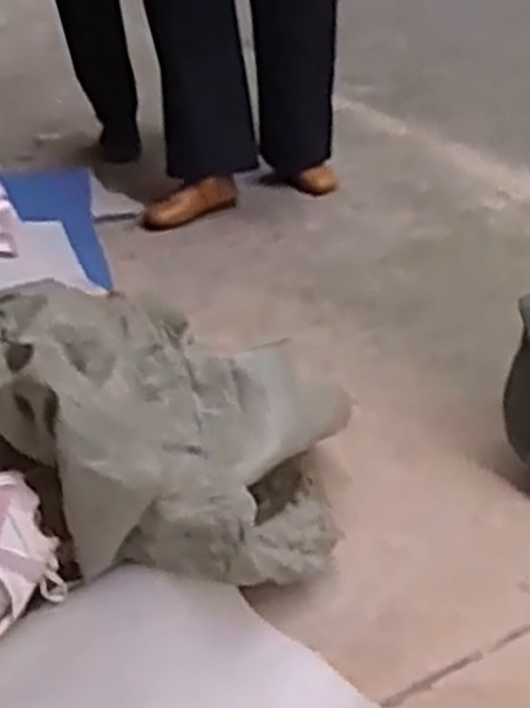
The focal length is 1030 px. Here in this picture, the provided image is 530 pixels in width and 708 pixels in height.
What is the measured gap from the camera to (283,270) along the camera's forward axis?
1948 millimetres

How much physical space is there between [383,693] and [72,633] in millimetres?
344

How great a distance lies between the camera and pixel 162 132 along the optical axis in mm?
2411

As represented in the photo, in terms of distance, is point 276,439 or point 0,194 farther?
point 0,194

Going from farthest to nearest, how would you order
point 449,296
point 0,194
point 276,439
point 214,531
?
1. point 449,296
2. point 0,194
3. point 276,439
4. point 214,531

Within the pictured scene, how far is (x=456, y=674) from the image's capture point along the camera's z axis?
105.4 centimetres

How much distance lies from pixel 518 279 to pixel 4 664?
1.136 meters

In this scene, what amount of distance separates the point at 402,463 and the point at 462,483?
8.2 cm

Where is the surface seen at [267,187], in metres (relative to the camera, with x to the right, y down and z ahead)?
(0.008, -0.350, 2.298)

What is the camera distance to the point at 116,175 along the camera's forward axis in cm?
249.1

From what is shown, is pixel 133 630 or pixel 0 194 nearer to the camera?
pixel 133 630

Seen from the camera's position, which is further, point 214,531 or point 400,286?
point 400,286

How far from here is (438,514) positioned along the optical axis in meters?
1.258

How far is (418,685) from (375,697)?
0.155 ft

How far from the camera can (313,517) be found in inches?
46.95

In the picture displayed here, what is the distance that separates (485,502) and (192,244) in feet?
3.297

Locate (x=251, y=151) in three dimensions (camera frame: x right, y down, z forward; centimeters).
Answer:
(-2.5, -44.2, 240.1)

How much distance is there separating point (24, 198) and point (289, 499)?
3.366ft

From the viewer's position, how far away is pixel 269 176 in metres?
2.316

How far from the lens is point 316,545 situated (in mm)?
1159

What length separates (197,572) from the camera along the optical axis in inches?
42.82

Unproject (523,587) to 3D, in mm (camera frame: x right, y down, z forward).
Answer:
(301, 269, 1156)

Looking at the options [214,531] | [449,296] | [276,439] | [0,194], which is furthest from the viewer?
[449,296]
